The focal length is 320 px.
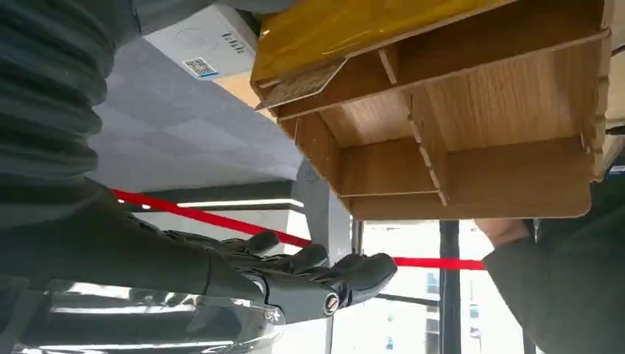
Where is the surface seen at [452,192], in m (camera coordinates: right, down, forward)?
(0.121, 0.012, 0.276)

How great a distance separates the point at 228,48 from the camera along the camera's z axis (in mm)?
255

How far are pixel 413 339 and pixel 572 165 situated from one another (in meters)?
3.665

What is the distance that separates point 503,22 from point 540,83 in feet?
0.219

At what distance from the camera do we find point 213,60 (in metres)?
0.271

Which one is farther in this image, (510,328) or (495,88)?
(510,328)

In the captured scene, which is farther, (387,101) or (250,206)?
(250,206)

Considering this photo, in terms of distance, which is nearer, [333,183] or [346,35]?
[346,35]

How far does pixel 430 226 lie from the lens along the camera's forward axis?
3.757 m

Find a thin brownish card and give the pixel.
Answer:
(301,86)

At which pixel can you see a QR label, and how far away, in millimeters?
(199, 67), 284 millimeters

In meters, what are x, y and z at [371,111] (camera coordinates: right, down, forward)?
(0.051, -0.059, 0.280)

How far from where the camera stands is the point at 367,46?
0.182 m

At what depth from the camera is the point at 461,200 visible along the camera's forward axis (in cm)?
26.9

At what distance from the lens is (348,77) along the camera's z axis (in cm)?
22.7

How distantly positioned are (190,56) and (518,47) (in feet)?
0.781

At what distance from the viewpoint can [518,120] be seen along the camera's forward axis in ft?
0.795

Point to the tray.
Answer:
(457,169)

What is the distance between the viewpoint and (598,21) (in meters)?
0.147

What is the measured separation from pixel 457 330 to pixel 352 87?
11.398ft
